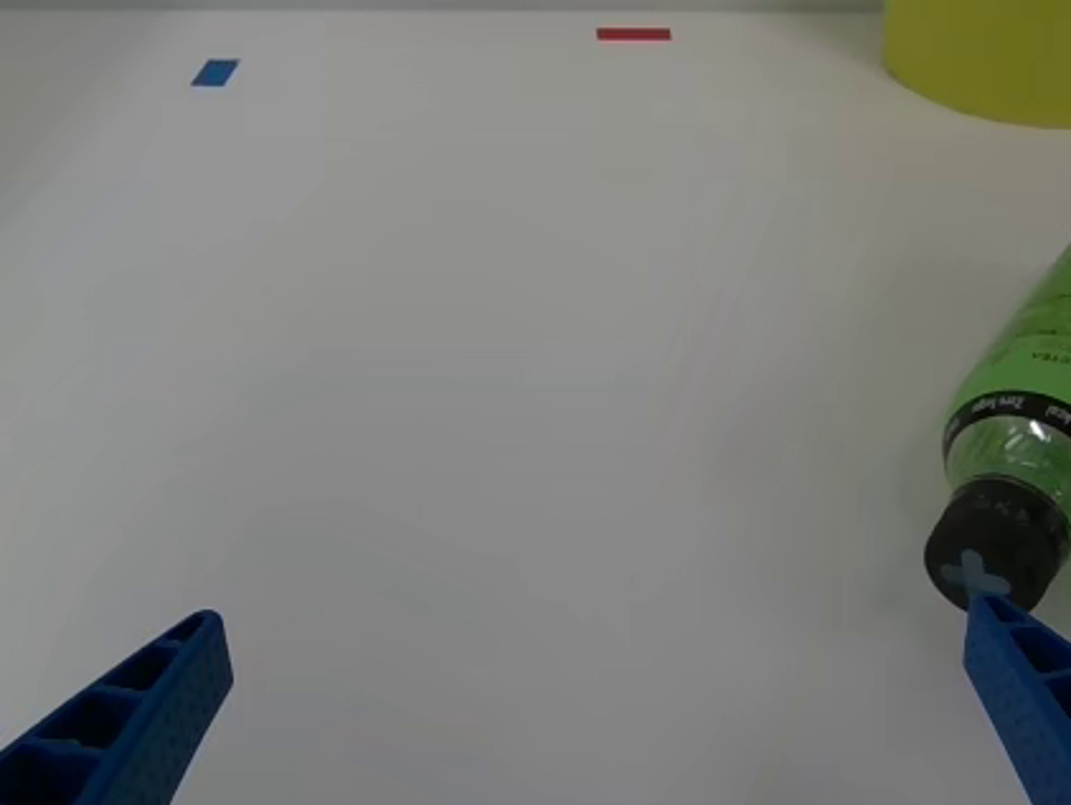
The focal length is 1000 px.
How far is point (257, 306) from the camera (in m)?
0.391
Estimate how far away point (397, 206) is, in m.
0.451
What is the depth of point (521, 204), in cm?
45.3
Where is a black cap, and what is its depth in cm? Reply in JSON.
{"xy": [1013, 537], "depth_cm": 24.5}
